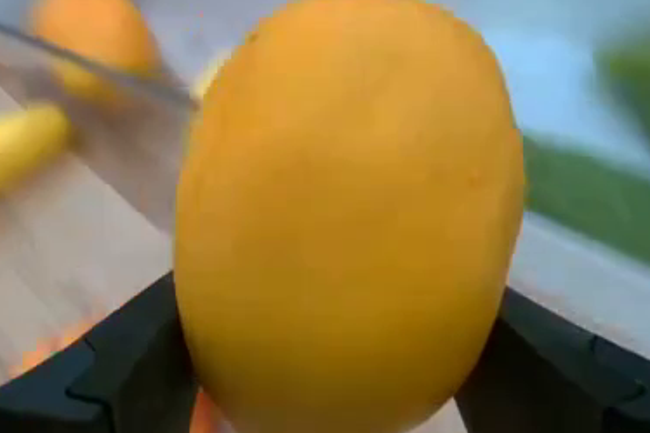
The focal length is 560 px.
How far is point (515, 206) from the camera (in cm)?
7.6
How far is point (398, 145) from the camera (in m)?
0.069
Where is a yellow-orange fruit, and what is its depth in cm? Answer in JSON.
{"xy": [346, 218], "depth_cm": 6.9}
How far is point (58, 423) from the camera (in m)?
0.049
